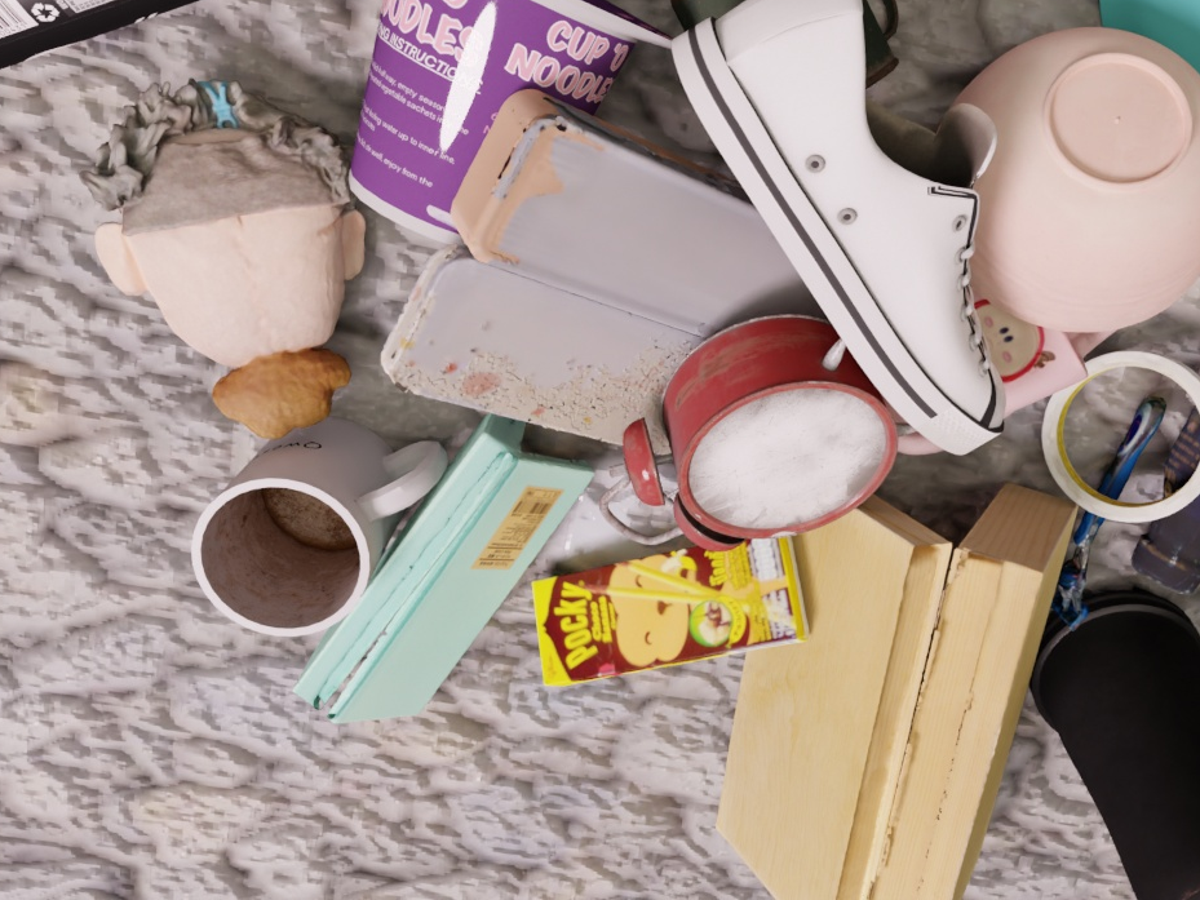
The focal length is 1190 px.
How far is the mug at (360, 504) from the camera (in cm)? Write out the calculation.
Opposite edges: (367, 428), (237, 623)
Real span ≈ 12.1 cm
Span in pixels = √((367 - 237)² + (623 - 428)²) = 234 px
Distance from the camera = focal length × real span / span in pixels = 1190 × 12.1 / 234 = 61.5 cm
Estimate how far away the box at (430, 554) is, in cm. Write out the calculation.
Opposite edges: (524, 425), (317, 708)
Real span ≈ 19.0 cm
Span in pixels = √((524 - 317)² + (708 - 425)²) = 351 px
Distance from the camera = focal length × real span / span in pixels = 1190 × 19.0 / 351 = 64.4 cm
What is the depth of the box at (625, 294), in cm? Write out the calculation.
Opposite edges: (480, 151), (817, 312)
Real span ≈ 18.1 cm
Span in pixels = √((817 - 480)² + (312 - 151)²) = 373 px
Distance from the camera = focal length × real span / span in pixels = 1190 × 18.1 / 373 = 57.7 cm
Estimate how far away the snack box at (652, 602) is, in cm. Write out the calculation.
Opposite edges: (537, 633), (801, 584)
Real span ≈ 14.8 cm
Span in pixels = √((801 - 537)² + (633 - 584)²) = 269 px
Distance from the camera = focal length × real span / span in pixels = 1190 × 14.8 / 269 = 65.5 cm
